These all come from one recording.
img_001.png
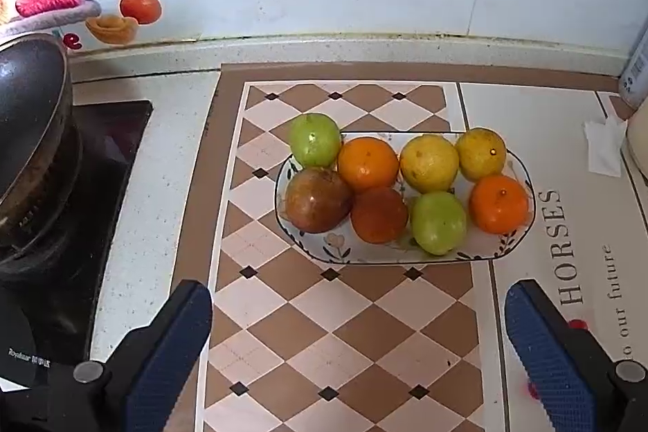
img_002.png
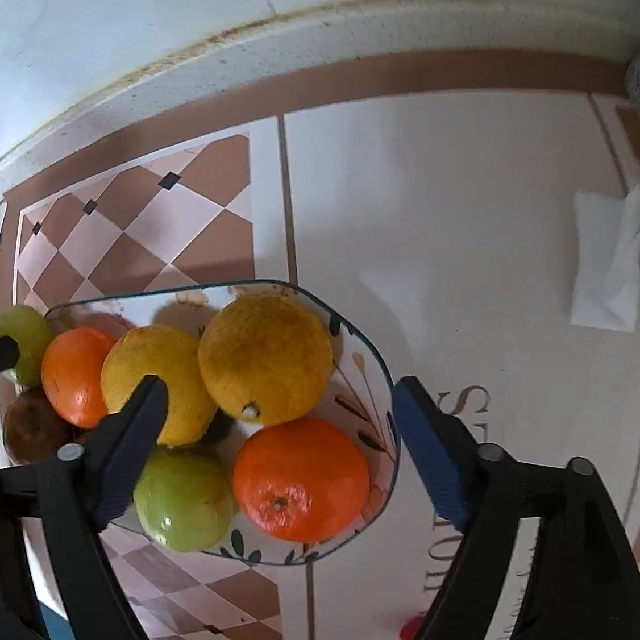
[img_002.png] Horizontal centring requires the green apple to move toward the right.
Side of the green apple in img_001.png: right.
